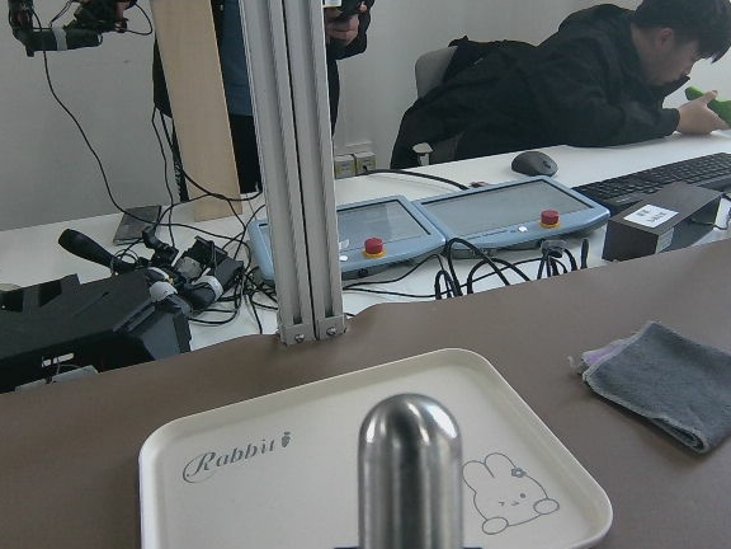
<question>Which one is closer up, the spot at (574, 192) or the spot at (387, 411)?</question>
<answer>spot at (387, 411)</answer>
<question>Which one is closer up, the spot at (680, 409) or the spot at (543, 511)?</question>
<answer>spot at (543, 511)</answer>
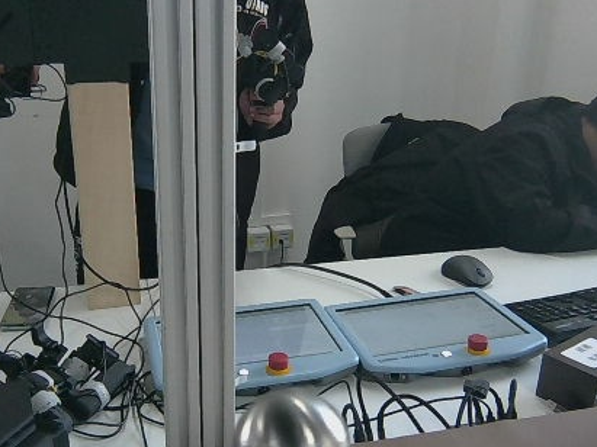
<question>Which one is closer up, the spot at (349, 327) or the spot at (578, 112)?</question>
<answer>spot at (349, 327)</answer>
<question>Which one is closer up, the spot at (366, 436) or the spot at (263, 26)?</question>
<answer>spot at (366, 436)</answer>
